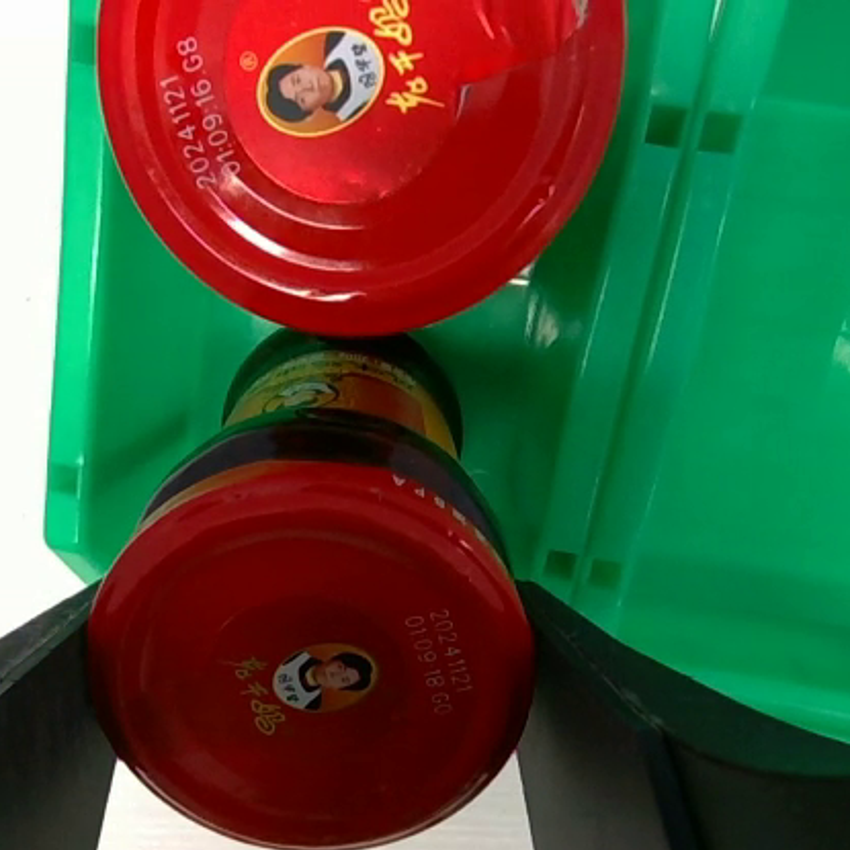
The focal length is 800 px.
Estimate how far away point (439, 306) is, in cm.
10.5
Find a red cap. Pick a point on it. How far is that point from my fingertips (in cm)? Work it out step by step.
Where the fingertips would meet: pixel (319, 595), depth ≈ 14.9 cm
Red cap: pixel (310, 640), depth ≈ 10.9 cm
Ahead = object depth - fingertip depth = 10.9 - 14.9 = -4.0 cm
Right of the fingertips ≈ 0.0 cm
Down from the fingertips ≈ 0.2 cm
Distance = √(ahead² + right² + down²) = √((-4.0)² + 0.0² + 0.2²) = 4.0 cm
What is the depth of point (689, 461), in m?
0.24
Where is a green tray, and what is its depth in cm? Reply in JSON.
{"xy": [738, 398], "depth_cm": 23.1}
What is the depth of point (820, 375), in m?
0.23
